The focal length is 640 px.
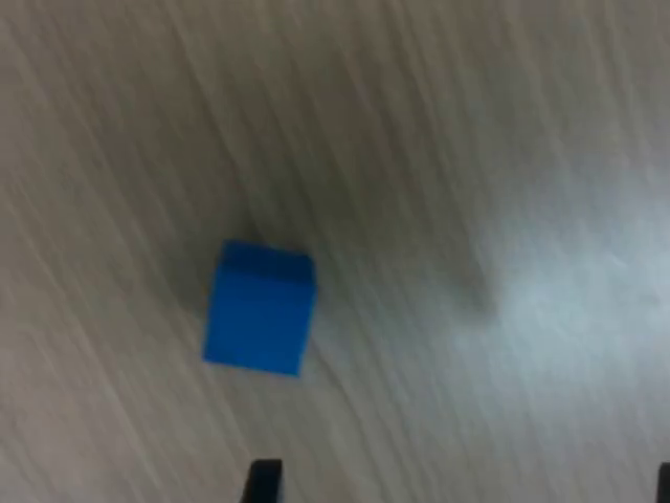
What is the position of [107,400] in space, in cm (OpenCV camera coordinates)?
(-6.7, 4.4, 19.1)

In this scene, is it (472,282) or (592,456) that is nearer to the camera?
(472,282)

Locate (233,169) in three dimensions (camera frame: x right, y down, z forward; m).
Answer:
(-0.027, -0.023, 0.174)

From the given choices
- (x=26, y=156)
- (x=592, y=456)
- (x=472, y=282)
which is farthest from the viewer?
(x=592, y=456)

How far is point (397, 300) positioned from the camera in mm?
189

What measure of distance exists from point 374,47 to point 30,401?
140 mm

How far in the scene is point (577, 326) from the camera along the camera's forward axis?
19.7cm

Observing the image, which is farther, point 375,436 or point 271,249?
point 375,436

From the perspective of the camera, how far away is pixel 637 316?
0.649 feet

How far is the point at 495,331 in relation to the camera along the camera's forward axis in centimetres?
19.5

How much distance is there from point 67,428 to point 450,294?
0.396 feet

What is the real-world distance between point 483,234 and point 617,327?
0.053 metres

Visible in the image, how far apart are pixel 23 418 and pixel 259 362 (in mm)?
80

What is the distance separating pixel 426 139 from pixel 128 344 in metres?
0.103

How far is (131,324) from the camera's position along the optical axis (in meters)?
0.185

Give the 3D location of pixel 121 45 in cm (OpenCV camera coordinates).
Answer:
(-5.4, -5.3, 16.3)

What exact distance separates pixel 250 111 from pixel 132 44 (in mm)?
33

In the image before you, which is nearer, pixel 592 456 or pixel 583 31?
pixel 583 31

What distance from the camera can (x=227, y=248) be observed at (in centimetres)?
17.2

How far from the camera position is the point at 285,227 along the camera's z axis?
18.0cm

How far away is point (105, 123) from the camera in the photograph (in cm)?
16.8

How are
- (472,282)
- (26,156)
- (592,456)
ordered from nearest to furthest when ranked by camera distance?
(26,156) → (472,282) → (592,456)

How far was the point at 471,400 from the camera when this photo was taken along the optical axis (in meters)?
0.201
